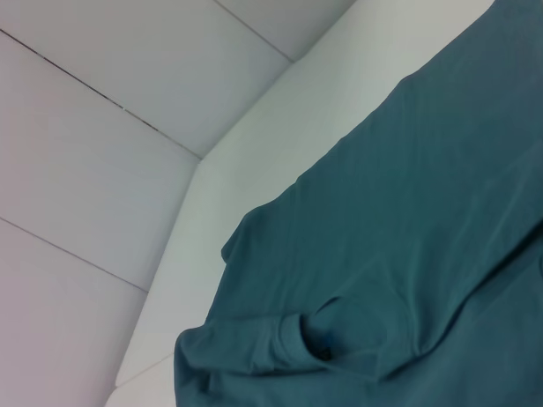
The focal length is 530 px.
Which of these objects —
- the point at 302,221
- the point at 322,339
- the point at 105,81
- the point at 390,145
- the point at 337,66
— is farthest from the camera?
the point at 105,81

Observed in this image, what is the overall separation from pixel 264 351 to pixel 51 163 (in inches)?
29.10

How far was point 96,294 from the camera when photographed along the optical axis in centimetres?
103.5

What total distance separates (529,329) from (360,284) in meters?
0.198

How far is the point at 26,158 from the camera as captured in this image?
1.076 meters

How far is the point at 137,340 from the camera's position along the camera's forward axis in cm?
97.1

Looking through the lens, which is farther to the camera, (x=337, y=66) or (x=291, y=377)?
(x=337, y=66)

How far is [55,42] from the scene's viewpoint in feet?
3.790

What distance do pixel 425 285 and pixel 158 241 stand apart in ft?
2.775

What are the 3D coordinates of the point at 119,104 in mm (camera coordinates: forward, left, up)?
(1245, 350, 229)

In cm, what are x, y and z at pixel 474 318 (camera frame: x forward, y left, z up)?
(31.5, -12.0, -6.8)

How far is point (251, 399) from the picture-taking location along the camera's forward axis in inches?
20.86

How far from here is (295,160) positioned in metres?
0.781

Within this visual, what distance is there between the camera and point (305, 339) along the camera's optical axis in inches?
18.88

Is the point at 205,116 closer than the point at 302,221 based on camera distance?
No

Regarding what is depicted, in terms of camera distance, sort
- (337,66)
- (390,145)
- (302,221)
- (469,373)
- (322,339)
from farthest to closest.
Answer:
(337,66) → (302,221) → (390,145) → (322,339) → (469,373)

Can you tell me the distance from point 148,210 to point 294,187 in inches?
21.87

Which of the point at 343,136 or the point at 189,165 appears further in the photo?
the point at 189,165

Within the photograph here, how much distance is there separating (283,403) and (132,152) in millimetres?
867

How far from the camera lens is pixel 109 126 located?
1223mm

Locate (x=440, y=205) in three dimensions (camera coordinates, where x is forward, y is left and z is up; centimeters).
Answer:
(44.0, -13.9, -0.2)

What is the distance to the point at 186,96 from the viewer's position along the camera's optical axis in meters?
1.194

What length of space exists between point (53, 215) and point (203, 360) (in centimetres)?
54.9
